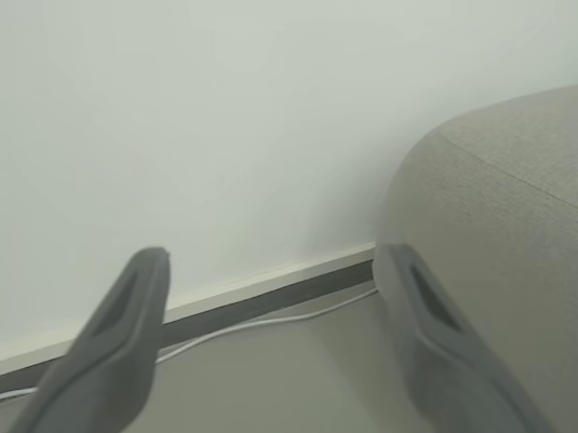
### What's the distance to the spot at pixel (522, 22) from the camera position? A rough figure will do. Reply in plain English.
The distance between the lens and the spot at pixel (522, 22) is 76 centimetres.

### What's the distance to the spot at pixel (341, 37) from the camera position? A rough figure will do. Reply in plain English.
The distance between the lens and the spot at pixel (341, 37) is 64 centimetres.

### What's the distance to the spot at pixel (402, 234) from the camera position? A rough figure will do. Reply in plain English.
The distance between the lens and the spot at pixel (402, 234) is 62 centimetres.

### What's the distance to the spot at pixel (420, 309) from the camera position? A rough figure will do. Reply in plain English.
The distance between the lens and the spot at pixel (420, 309) is 9 centimetres.

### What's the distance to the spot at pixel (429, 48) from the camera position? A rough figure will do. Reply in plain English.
The distance between the lens and the spot at pixel (429, 48) is 71 centimetres.

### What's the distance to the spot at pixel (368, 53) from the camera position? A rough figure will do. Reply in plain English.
The distance between the lens and the spot at pixel (368, 53) is 67 centimetres.

